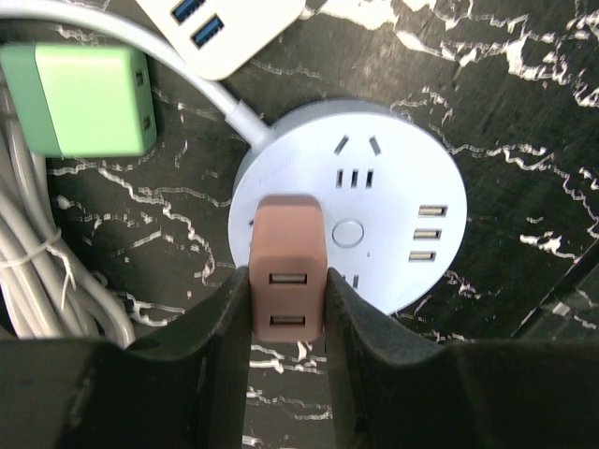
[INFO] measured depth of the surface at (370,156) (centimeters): 14.9
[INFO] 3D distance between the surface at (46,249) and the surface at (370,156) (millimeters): 151
